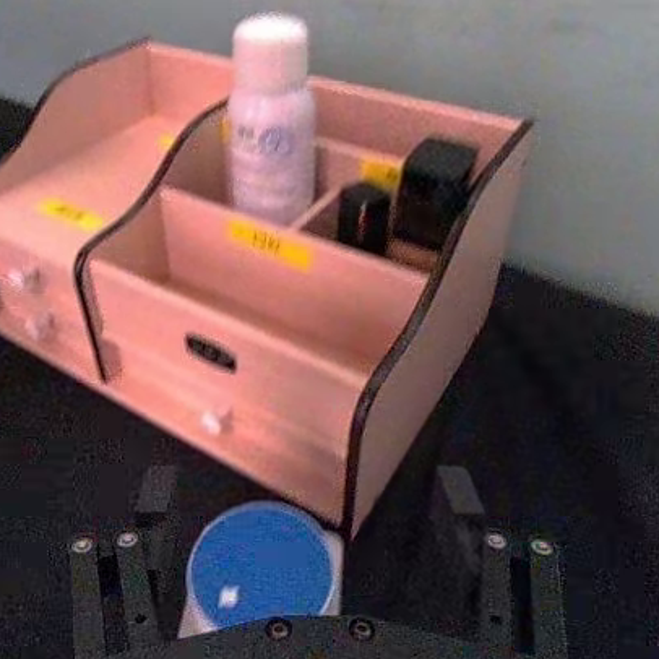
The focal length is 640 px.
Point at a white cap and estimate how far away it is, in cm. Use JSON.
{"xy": [271, 43], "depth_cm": 28.8}
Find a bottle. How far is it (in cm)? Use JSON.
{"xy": [271, 116], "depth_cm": 30.3}
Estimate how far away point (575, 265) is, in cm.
44.7
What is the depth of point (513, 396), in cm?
36.0
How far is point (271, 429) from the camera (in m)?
0.313
